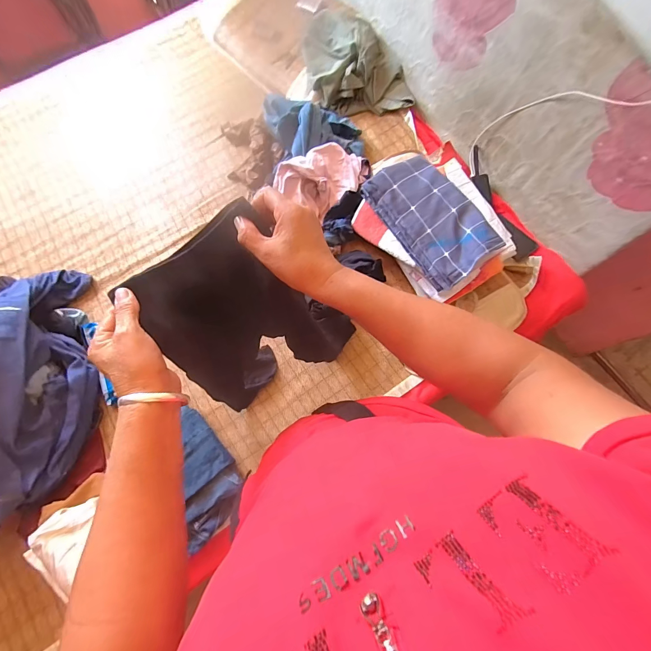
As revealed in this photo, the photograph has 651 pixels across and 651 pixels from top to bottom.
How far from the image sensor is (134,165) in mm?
1163

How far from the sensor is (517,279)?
102.4 cm

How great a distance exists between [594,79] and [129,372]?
1101 mm

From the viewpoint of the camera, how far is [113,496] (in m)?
0.278

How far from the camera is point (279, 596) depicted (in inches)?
7.27

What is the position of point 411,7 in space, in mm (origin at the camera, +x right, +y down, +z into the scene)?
(258, -953, 1015)

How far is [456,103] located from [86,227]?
4.011ft

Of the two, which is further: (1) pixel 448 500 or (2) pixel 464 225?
(2) pixel 464 225

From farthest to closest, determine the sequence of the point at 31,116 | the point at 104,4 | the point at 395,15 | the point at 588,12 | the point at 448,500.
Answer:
the point at 104,4 > the point at 31,116 > the point at 395,15 > the point at 588,12 > the point at 448,500

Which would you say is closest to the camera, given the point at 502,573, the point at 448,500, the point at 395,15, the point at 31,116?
the point at 502,573

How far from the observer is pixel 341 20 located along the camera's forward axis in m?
1.078

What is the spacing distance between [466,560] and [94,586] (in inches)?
10.42

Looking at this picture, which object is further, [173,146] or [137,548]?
[173,146]

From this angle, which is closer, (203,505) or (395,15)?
(203,505)

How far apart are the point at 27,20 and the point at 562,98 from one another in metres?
2.193

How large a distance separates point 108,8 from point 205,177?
1.360m

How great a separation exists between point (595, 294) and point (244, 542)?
1.293 m

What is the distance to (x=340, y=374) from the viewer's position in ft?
3.178

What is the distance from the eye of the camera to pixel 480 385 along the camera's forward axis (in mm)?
314

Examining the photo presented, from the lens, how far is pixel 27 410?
31.10 inches

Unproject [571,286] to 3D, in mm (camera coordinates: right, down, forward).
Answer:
(691, -110, 952)

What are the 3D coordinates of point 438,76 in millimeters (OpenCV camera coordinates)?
(349, -770, 1044)

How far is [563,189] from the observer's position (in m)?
0.922
